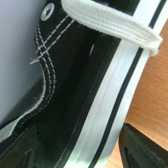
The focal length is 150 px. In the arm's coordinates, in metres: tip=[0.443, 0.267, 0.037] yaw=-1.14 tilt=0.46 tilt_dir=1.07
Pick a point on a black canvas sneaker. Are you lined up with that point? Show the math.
Black canvas sneaker: pixel (71, 83)
Spot straight below the gripper: (78, 132)
Offset right in the picture ≈ 0.002 m
Offset up in the picture ≈ 0.034 m
Picture right, in the arm's axes = (cos(yaw), sin(yaw)) = (cos(-1.14), sin(-1.14)) = (0.418, -0.909)
Picture up, in the arm's axes = (-sin(yaw), cos(yaw)) = (0.909, 0.418)
Move = offset right * picture right + offset up * picture up = 0.002 * (0.418, -0.909) + 0.034 * (0.909, 0.418) = (0.032, 0.012) m
New position = tip + move = (0.443, 0.267) + (0.032, 0.012) = (0.475, 0.279) m
Distance to move = sqrt(0.032^2 + 0.012^2) = 0.034 m
Lined up (within 0.02 m)? 0.034 >= 0.02, so no
